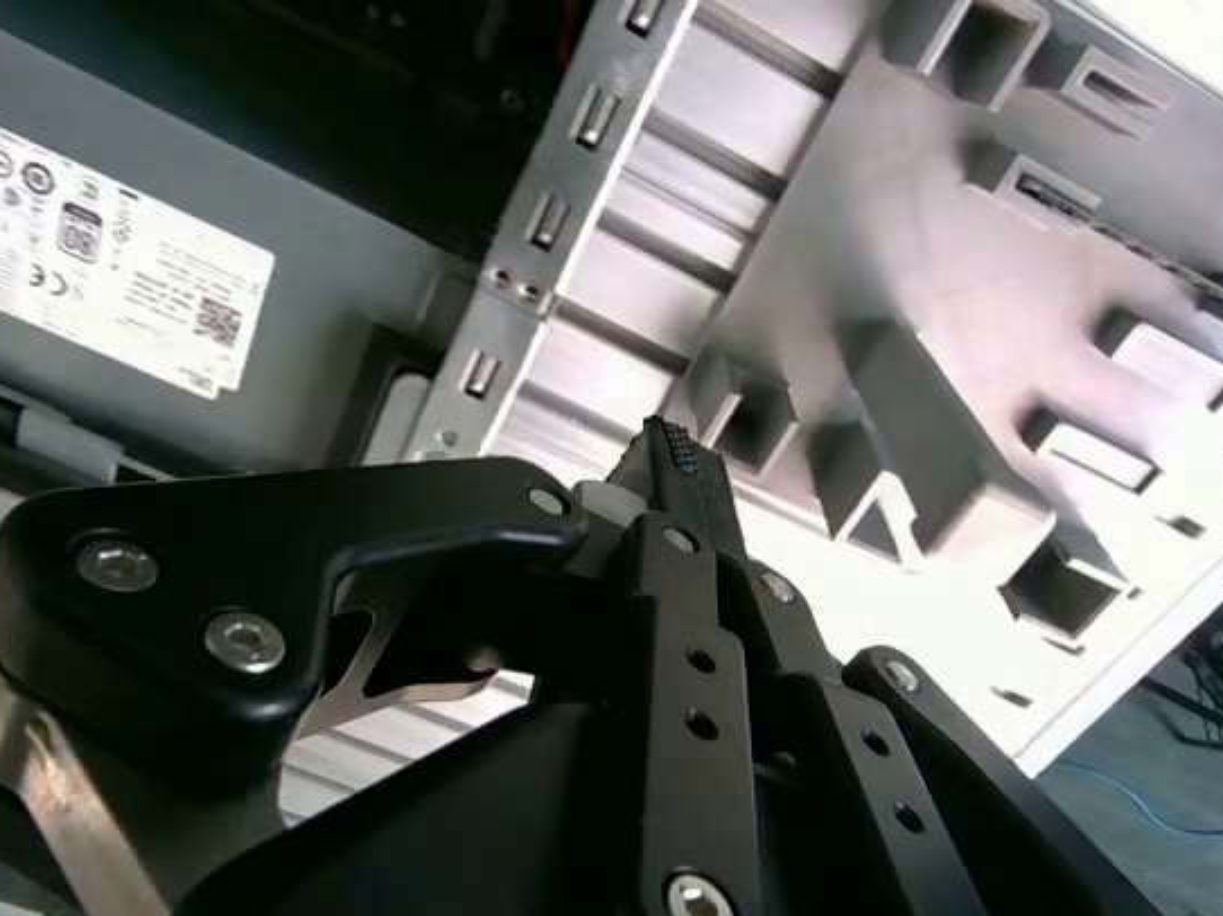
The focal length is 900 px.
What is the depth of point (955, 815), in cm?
10.5
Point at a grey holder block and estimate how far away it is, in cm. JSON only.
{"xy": [971, 46], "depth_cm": 29.3}
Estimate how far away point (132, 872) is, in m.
0.069
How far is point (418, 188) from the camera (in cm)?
22.8
